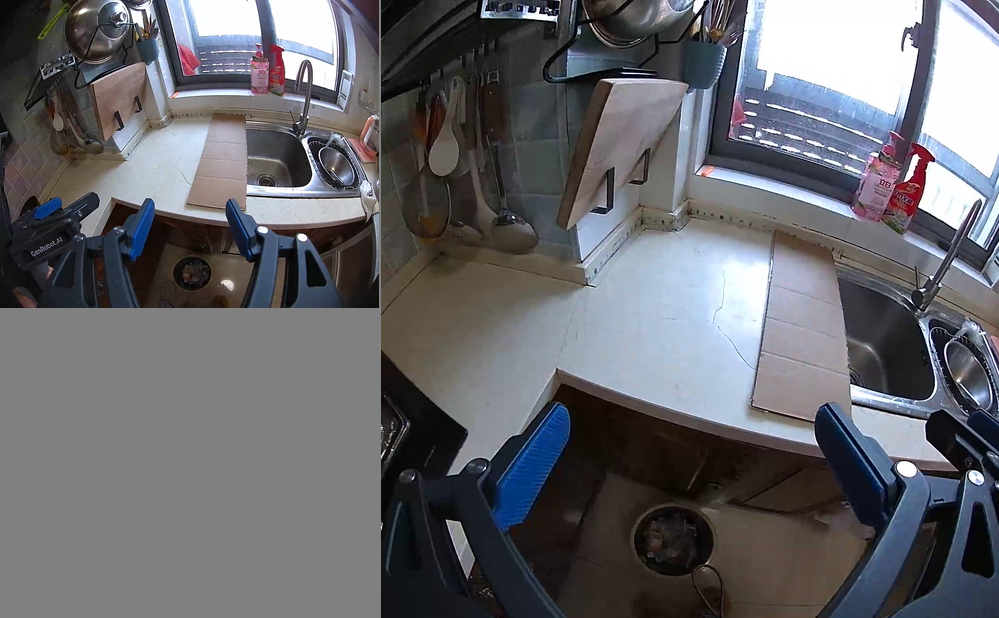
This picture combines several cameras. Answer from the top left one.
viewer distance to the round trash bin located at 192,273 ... 720mm.
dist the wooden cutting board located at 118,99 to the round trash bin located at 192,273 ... 1004mm.
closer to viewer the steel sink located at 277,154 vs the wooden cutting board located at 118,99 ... The wooden cutting board.
